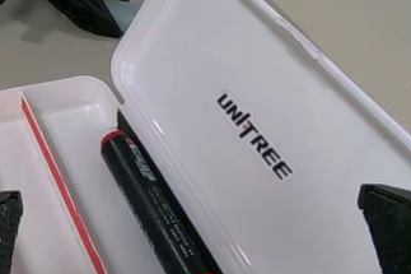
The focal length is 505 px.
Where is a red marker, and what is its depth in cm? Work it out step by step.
Position in the image: (175, 240)
Opposite edges: (157, 255), (190, 236)
Size in the image = sqrt((190 - 157)^2 + (255 - 236)^2) = 38 px
True size ≈ 1.7 cm
Distance from the camera = focal length * true size / size in the image = 505 * 1.7 / 38 = 22.6 cm
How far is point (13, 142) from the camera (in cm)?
26.6
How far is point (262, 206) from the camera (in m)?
0.209
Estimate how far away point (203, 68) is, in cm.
23.6
